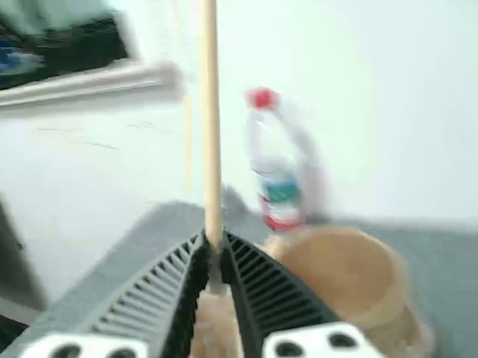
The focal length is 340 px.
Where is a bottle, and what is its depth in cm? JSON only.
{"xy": [274, 151], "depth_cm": 43.8}
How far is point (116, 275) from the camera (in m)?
0.515
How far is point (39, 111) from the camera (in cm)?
68.2
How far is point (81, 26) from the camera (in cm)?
58.0
